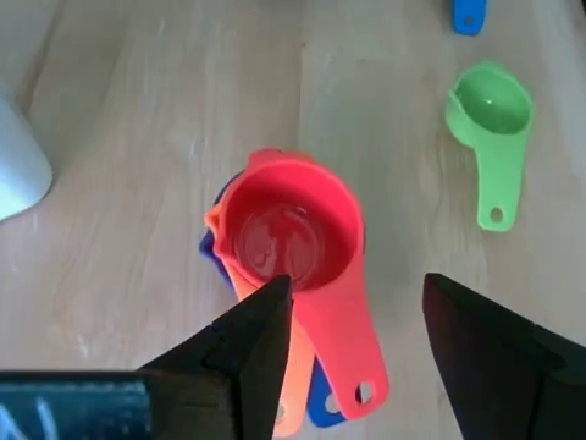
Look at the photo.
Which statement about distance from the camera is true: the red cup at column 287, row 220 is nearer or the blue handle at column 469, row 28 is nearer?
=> The red cup is nearer
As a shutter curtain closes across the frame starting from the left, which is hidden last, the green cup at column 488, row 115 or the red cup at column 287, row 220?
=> The green cup
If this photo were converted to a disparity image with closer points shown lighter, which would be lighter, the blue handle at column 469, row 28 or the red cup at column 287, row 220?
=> The red cup
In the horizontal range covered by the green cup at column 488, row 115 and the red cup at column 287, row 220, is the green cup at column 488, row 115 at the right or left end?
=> Right
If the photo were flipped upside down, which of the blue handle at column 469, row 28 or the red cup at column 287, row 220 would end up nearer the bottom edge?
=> The blue handle
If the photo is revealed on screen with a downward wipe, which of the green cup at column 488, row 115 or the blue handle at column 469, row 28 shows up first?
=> The blue handle
